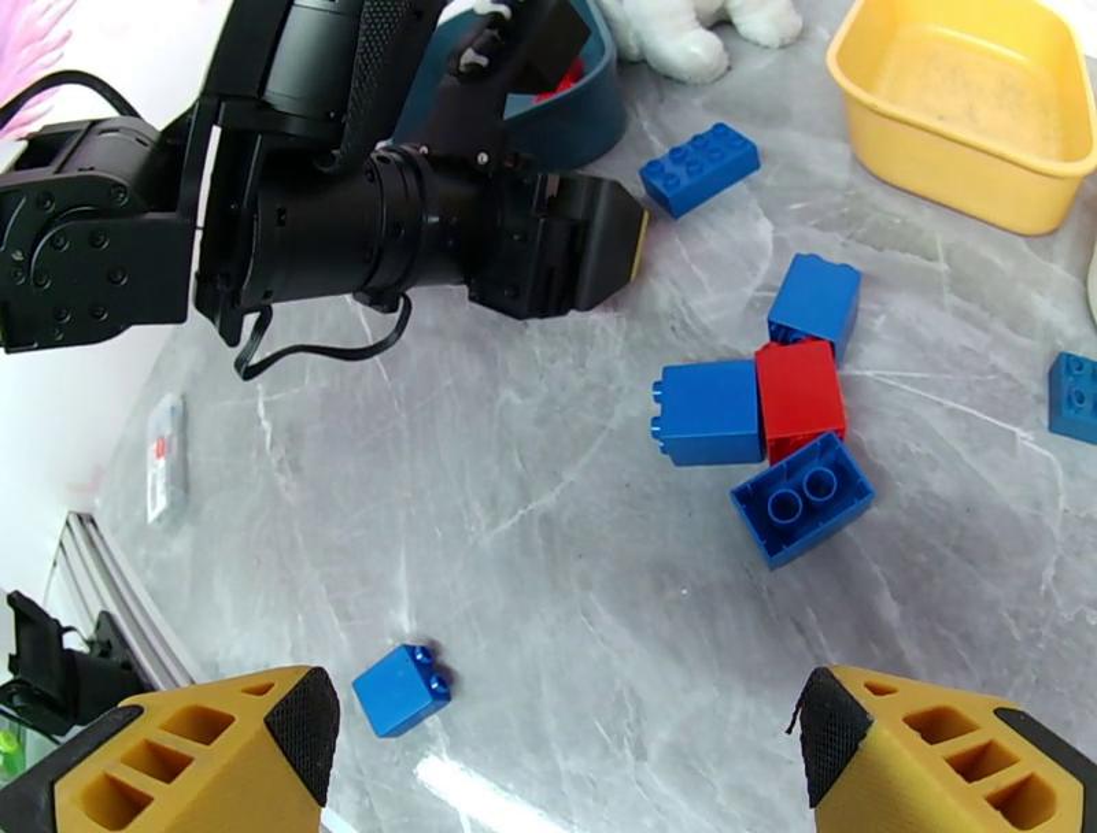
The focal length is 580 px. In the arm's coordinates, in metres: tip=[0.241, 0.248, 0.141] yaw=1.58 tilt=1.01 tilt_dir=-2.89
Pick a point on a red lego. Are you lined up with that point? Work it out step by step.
Red lego: at (797, 374)
Going straight down, the gripper lands at: (695, 699)
Error right in the image ≈ 0.055 m
Error up in the image ≈ 0.114 m
Image right, in the arm's axes = (cos(yaw), sin(yaw)) = (cos(1.58), sin(1.58)) = (-0.009, 1.000)
Image up, in the arm's axes = (-sin(yaw), cos(yaw)) = (-1.000, -0.009)
Move = error right × image right + error up × image up = 0.055 × (-0.009, 1.000) + 0.114 × (-1.000, -0.009) = (-0.114, 0.054) m
Goal = tip + move = (0.241, 0.248) + (-0.114, 0.054) = (0.127, 0.302) m
Length of the move = √((-0.114)² + 0.054²) = 0.126 m
Lined up (within 0.02 m)? 0.126 ≥ 0.02, so no
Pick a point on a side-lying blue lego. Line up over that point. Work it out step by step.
Side-lying blue lego: at (402, 689)
Going straight down, the gripper lands at: (695, 699)
Error right in the image ≈ -0.126 m
Error up in the image ≈ 0.003 m
Image right, in the arm's axes = (cos(yaw), sin(yaw)) = (cos(1.58), sin(1.58)) = (-0.009, 1.000)
Image up, in the arm's axes = (-sin(yaw), cos(yaw)) = (-1.000, -0.009)
Move = error right × image right + error up × image up = -0.126 × (-0.009, 1.000) + 0.003 × (-1.000, -0.009) = (-0.002, -0.126) m
Goal = tip + move = (0.241, 0.248) + (-0.002, -0.126) = (0.239, 0.122) m
Length of the move = √((-0.002)² + (-0.126)²) = 0.126 m
Lined up before the move (within 0.02 m)? 0.126 ≥ 0.02, so no
